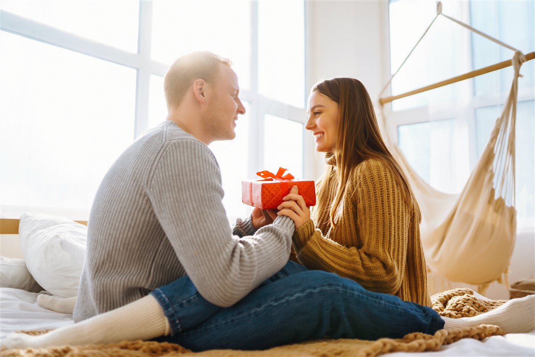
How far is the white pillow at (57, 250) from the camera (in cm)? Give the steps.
Edge pixels: (52, 216), (52, 294)
True size ≈ 25.4 cm
Size in the image = 294 − 216 = 78 px
Focal length ≈ 390 px
Depth = focal length × true size ÷ size in the image = 390 × 25.4 ÷ 78 = 127.0 cm
